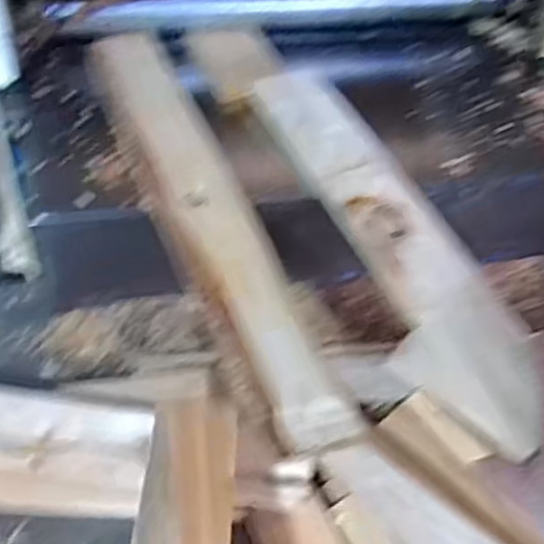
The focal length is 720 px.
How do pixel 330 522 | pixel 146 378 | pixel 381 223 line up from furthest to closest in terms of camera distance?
pixel 146 378
pixel 330 522
pixel 381 223

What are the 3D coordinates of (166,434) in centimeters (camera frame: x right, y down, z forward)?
(-8.4, 12.9, 57.7)

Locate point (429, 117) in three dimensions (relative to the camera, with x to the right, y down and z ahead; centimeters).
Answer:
(15.7, -15.3, 71.6)

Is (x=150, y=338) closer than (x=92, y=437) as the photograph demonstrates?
No

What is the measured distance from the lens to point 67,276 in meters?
0.666

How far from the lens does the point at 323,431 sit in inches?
18.23

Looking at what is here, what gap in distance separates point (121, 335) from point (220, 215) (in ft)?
1.003

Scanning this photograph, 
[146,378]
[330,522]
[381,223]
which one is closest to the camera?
[381,223]

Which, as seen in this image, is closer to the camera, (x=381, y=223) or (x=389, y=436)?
(x=381, y=223)

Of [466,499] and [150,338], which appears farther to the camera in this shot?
[150,338]

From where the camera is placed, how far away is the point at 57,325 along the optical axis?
2.733ft

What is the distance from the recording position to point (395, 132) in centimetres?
69.5

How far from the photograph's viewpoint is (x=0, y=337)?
815mm

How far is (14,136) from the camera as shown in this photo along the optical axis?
0.685 m

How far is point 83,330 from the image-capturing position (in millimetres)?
828

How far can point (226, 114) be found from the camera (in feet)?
2.343

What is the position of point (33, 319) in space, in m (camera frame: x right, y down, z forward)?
(-0.278, 0.055, 0.837)

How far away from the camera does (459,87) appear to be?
29.48 inches

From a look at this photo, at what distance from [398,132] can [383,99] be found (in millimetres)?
46

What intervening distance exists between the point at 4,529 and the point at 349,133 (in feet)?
1.600

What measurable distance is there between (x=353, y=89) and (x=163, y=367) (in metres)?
0.358

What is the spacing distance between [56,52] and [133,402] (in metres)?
0.366

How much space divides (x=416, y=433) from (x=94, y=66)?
0.488m
